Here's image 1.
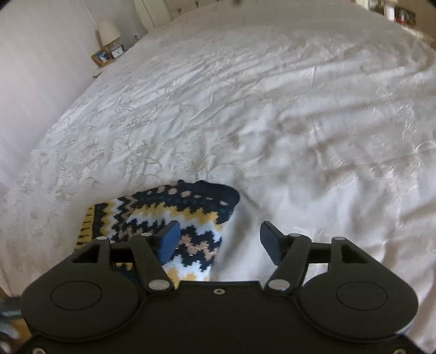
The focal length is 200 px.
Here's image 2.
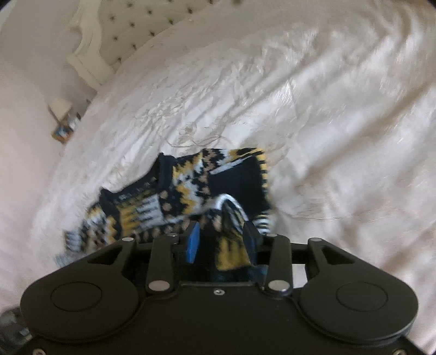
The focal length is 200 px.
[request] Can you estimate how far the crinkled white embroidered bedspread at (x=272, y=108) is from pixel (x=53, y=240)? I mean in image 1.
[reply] 51.8 cm
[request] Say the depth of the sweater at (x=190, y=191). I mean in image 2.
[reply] Somewhere near 25.1 cm.
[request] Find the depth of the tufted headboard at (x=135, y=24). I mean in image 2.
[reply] Close to 99.5 cm.
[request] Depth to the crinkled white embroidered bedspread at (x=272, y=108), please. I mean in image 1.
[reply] The camera is 34.0 cm from the crinkled white embroidered bedspread at (x=272, y=108).
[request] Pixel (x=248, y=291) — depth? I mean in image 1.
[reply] 5.6 cm from the camera.
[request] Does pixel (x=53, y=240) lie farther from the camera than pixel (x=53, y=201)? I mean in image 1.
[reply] no
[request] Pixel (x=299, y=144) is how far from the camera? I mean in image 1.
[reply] Around 27.8 cm.
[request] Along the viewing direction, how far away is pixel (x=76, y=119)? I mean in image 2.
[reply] That's 135.0 cm.
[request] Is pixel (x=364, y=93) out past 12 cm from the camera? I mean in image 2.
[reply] yes
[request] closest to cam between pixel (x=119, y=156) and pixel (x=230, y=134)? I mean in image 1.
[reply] It looks like pixel (x=230, y=134) is nearer.
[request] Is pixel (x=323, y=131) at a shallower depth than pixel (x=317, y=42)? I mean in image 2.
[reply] yes
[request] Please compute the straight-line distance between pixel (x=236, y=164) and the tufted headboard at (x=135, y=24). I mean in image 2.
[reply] Best guess: 141.0 cm.
